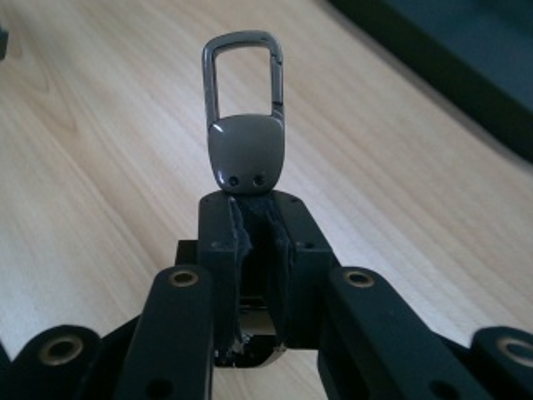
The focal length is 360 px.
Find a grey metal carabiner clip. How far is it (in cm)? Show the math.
Position in the image: (245, 135)
Endpoints: (242, 32), (246, 193)
Span in pixels = sqrt((246 - 242)^2 + (193 - 32)^2) = 161 px
Real span ≈ 4.1 cm
Depth = focal length * real span / span in pixels = 360 * 4.1 / 161 = 9.2 cm
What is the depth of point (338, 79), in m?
0.244
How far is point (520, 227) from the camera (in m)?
0.206
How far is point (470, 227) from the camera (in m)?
0.207
